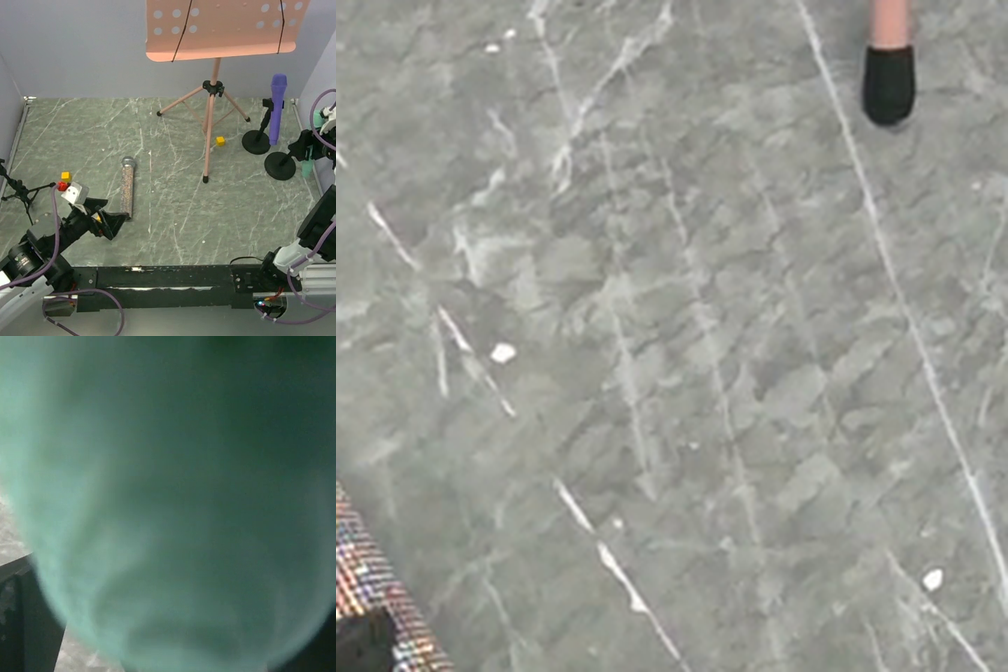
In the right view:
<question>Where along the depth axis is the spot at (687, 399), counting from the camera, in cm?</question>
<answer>It's roughly 39 centimetres from the lens.</answer>
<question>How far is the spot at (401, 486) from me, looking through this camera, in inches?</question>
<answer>About 14 inches.</answer>
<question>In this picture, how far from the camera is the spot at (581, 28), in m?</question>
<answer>Roughly 0.47 metres from the viewpoint.</answer>
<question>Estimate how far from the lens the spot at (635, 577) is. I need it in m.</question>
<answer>Maybe 0.35 metres.</answer>
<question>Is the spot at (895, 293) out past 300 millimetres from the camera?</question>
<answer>yes</answer>
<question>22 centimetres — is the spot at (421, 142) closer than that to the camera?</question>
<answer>no</answer>
